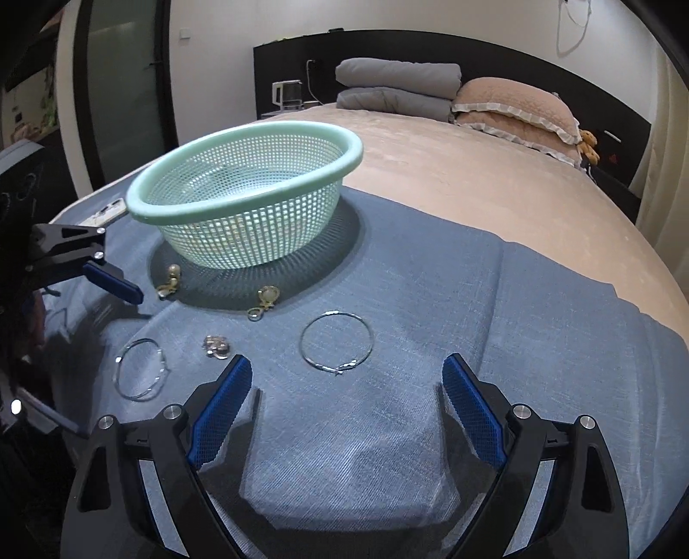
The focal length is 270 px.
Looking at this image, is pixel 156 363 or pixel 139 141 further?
pixel 139 141

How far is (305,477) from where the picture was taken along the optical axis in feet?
0.306

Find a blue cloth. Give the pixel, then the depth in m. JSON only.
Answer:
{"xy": [430, 309], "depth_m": 0.167}

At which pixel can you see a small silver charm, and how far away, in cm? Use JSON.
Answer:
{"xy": [217, 346], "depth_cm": 14.2}

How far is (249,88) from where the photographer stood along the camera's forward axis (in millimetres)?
1648

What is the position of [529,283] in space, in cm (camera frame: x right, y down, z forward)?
(15.4, -0.2, 18.2)

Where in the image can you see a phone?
(105, 212)

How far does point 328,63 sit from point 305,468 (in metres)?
2.024

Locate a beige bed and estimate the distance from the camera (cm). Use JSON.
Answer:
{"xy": [452, 172], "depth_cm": 38.1}

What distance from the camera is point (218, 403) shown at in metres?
0.077

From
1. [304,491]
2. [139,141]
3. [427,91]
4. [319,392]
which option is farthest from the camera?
[139,141]

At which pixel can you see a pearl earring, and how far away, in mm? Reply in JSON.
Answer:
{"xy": [170, 279], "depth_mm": 181}

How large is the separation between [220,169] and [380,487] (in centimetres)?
32.4

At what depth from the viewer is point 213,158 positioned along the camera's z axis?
0.249 m

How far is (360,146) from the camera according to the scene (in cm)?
18.3

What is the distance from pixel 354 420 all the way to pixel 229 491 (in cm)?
7.1

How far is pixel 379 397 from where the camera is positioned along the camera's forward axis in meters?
0.124

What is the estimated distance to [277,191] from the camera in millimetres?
131

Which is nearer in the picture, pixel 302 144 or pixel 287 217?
pixel 287 217

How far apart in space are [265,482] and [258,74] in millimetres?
2471

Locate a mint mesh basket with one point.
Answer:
(242,202)

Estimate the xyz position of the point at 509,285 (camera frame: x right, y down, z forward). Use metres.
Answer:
(0.132, 0.000, 0.182)

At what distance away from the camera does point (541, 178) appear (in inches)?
18.04
